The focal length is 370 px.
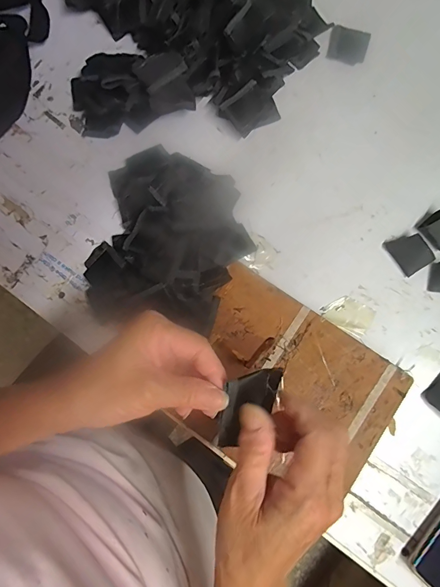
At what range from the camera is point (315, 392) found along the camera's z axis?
0.392 m

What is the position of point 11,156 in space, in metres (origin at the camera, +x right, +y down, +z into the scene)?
(-0.267, -0.175, 0.470)

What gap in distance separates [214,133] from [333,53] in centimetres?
19.6

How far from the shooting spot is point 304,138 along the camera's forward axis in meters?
0.460

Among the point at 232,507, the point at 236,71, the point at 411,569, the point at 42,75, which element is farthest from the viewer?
the point at 42,75

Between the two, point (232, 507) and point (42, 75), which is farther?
point (42, 75)

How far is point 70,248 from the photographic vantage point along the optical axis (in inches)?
17.41

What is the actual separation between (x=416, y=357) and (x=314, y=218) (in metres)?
0.195

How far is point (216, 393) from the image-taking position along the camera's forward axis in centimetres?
23.7

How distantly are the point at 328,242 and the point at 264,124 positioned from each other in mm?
169

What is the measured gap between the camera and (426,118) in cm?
47.2

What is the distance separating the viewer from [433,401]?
0.389 m

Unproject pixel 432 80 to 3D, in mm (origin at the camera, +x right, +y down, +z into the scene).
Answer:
(280, -280, 485)

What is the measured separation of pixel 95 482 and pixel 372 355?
296mm

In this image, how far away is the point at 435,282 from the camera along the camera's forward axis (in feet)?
1.370

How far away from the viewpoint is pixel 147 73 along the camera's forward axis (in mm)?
427

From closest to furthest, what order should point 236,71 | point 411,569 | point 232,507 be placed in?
point 232,507 → point 411,569 → point 236,71

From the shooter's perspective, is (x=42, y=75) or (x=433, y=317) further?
(x=42, y=75)

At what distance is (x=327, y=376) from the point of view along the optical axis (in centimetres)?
39.5

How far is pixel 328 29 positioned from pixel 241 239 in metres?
0.320

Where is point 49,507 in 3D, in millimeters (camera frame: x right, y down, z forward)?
(-113, 142, 244)

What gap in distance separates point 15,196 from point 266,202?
1.019ft

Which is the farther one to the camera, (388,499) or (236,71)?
(236,71)
